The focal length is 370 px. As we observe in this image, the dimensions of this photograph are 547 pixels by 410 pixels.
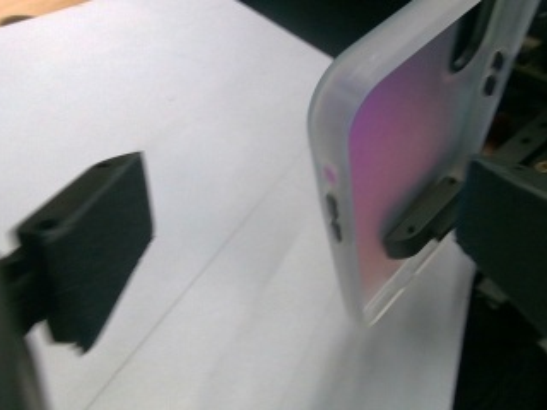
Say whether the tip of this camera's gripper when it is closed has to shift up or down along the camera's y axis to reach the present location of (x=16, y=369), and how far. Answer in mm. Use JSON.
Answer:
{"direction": "down", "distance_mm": 26}

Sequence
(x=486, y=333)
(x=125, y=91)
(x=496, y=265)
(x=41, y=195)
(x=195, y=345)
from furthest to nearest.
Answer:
1. (x=125, y=91)
2. (x=486, y=333)
3. (x=41, y=195)
4. (x=195, y=345)
5. (x=496, y=265)

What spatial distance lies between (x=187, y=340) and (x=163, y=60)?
29.6 centimetres

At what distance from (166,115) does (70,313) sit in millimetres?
304

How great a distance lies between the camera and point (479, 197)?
8.8 cm

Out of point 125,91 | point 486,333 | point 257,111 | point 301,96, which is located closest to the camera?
point 486,333

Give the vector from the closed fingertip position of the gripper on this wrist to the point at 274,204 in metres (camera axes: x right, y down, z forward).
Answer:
(-0.006, 0.004, 0.217)

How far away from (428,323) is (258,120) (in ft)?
0.814

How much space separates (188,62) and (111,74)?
0.085 m

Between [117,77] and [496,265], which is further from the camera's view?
[117,77]

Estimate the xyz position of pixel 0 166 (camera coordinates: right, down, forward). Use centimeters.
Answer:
(-19.7, -2.8, 26.9)

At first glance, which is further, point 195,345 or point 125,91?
point 125,91

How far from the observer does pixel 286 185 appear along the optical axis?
343mm

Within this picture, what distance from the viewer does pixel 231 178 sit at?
12.89 inches

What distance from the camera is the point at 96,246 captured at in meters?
0.077

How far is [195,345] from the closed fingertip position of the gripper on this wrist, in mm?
168

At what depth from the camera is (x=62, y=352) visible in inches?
8.34

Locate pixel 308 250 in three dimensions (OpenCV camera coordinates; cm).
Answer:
(2.9, 3.7, 30.6)

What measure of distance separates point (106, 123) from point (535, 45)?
306 mm

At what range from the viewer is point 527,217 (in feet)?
0.247

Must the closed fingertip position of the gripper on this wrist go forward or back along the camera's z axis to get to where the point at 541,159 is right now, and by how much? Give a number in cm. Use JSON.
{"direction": "forward", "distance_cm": 4.4}

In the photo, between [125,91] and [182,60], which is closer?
[125,91]

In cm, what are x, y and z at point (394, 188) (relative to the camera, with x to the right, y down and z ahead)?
(4.8, -0.6, 14.7)

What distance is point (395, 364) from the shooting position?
0.268m

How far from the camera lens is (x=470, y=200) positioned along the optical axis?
0.299ft

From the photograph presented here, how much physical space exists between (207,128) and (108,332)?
20.1 cm

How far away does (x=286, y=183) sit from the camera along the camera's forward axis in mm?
344
